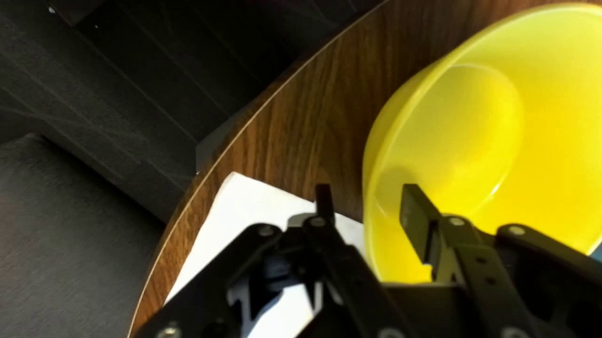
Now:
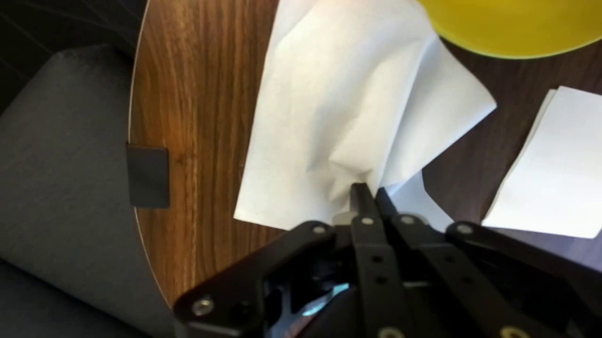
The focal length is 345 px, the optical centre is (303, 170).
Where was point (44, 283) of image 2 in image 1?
out of view
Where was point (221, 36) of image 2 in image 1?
hidden
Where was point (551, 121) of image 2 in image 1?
hidden
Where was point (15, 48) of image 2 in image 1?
out of view
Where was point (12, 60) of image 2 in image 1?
out of view
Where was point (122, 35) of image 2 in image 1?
[52, 125]
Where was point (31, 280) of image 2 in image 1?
out of view
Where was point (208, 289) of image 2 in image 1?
on the gripper
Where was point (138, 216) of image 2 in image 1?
out of view
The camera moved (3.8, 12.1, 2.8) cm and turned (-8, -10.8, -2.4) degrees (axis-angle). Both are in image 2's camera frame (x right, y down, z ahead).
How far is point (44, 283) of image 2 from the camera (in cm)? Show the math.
In image 1: out of view, so can't triangulate
Depth ≈ 106.5 cm
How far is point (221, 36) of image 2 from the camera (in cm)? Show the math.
In image 1: hidden, so can't triangulate
Depth ≈ 20.8 cm
